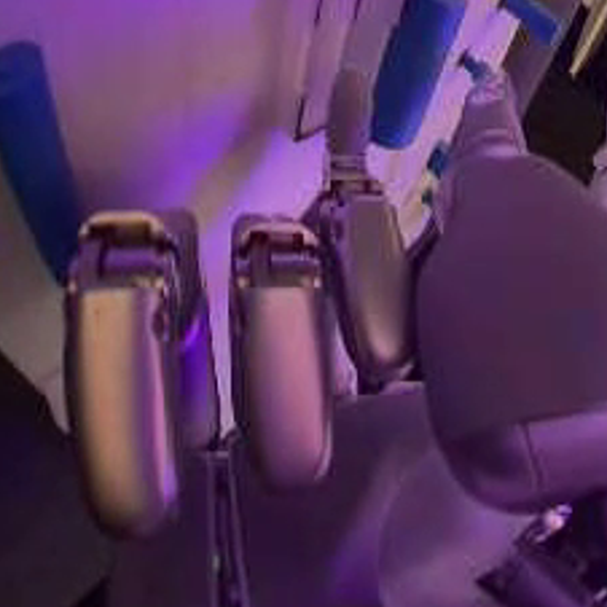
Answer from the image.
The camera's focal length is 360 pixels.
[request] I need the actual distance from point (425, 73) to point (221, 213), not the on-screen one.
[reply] approximately 91mm
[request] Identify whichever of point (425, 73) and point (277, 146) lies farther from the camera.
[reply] point (277, 146)
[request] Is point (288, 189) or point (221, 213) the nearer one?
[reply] point (221, 213)
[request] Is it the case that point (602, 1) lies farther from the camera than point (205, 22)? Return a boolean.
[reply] true
